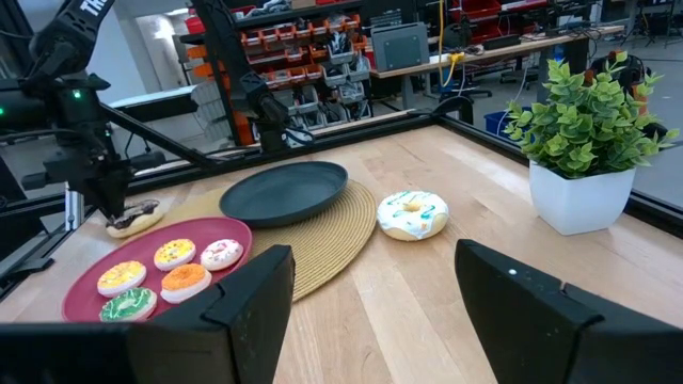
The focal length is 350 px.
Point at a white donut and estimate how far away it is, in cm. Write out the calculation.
Location: (413, 209)
Endpoints: (378, 216), (447, 216)
Size in the image = 447 - 378 = 69 px
Actual size ≈ 7.8 cm
Depth = focal length * actual size / size in the image = 350 * 7.8 / 69 = 39.6 cm
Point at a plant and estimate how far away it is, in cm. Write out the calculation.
Location: (577, 133)
Endpoints: (548, 66), (617, 170)
Size in the image = sqrt((617 - 548)^2 + (170 - 66)^2) = 125 px
Actual size ≈ 11.7 cm
Depth = focal length * actual size / size in the image = 350 * 11.7 / 125 = 32.8 cm
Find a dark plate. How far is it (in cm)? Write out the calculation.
Location: (288, 192)
Endpoints: (226, 214), (347, 174)
Size in the image = sqrt((347 - 226)^2 + (214 - 174)^2) = 127 px
Actual size ≈ 19.3 cm
Depth = focal length * actual size / size in the image = 350 * 19.3 / 127 = 53.2 cm
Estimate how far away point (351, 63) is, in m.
2.40
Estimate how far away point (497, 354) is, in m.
0.08
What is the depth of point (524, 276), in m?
0.08
